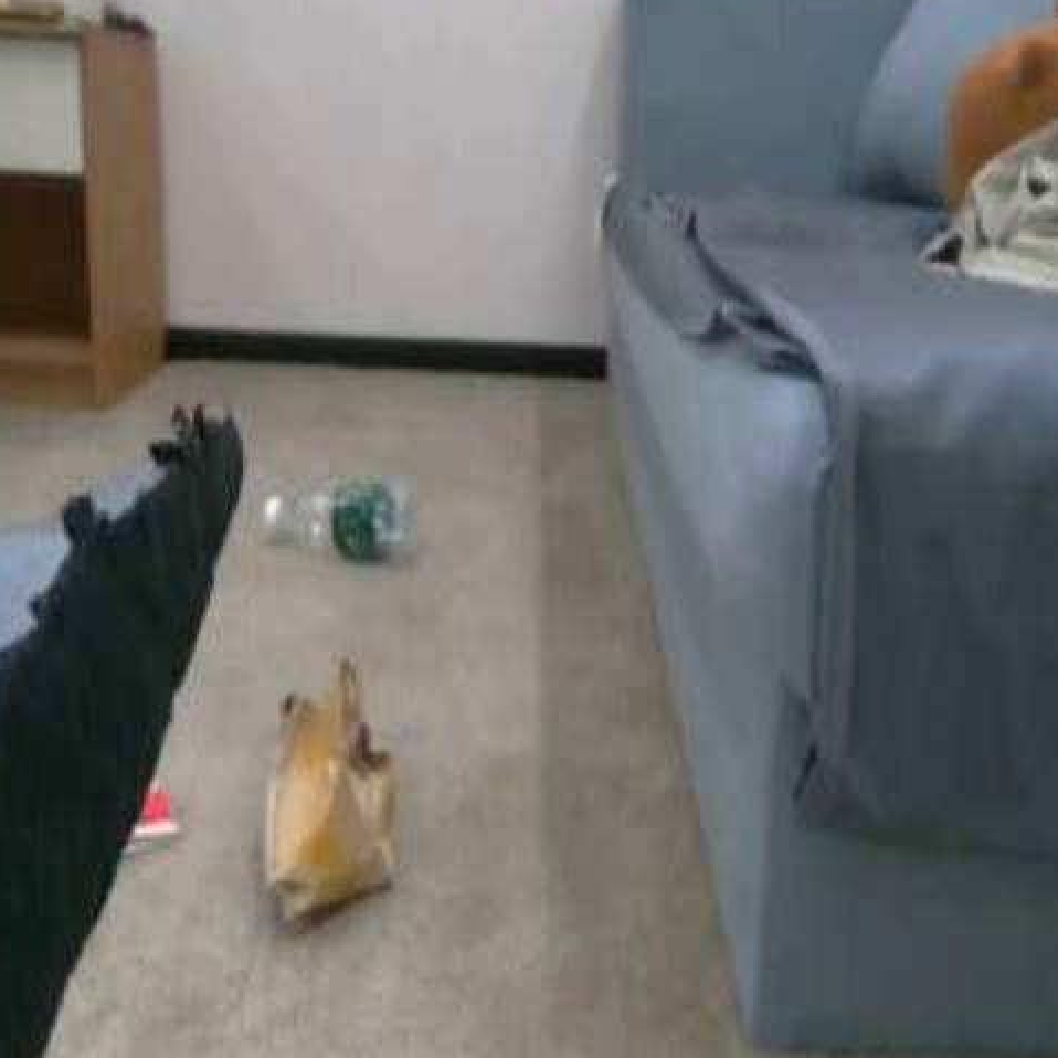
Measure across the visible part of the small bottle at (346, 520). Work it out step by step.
Actual size ≈ 17.5 cm
Edges: (263, 520), (407, 520)
Size in pixels = 407 - 263 = 144 px
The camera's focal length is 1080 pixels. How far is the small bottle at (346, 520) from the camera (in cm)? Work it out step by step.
Depth = focal length * actual size / size in pixels = 1080 * 17.5 / 144 = 131.2 cm
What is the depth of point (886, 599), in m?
0.510
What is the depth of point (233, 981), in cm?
65.9
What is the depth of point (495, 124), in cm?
198.0
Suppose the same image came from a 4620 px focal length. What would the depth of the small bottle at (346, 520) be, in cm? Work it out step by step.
Depth = focal length * actual size / size in pixels = 4620 * 17.5 / 144 = 561.5 cm
